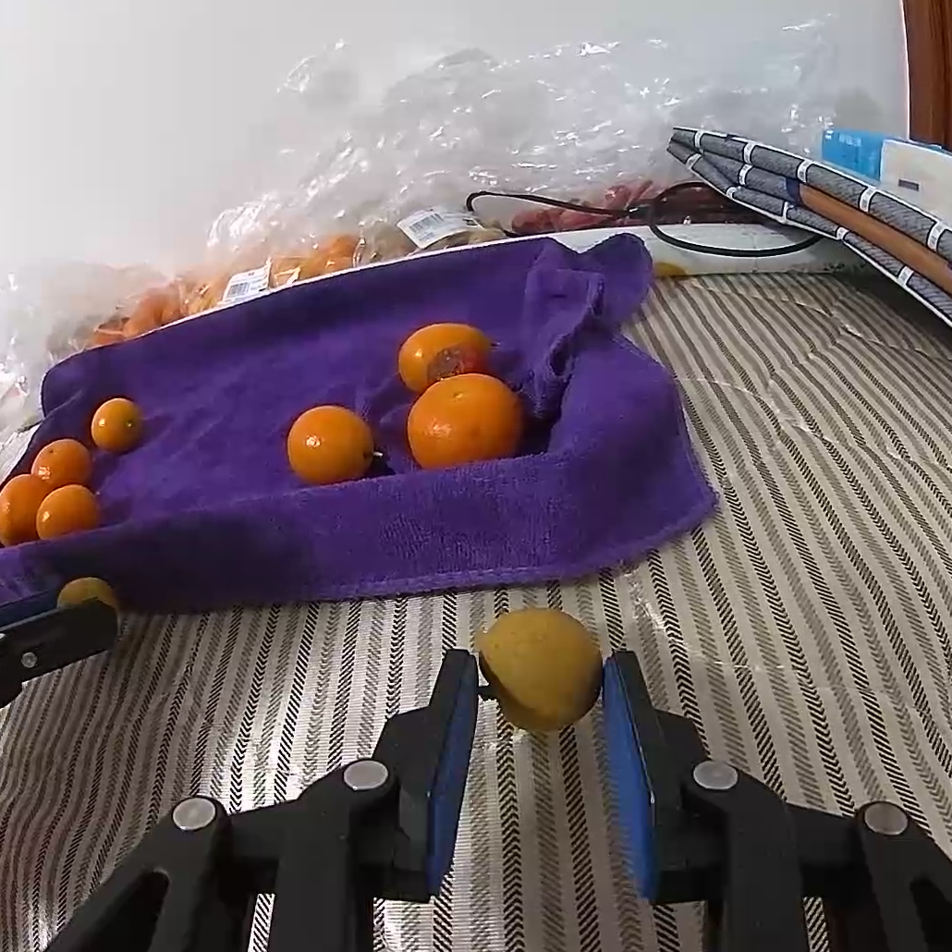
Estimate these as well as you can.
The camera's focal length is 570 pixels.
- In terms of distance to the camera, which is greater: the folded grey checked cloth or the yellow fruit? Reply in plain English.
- Of the folded grey checked cloth and the yellow fruit, the more remote from the camera is the folded grey checked cloth.
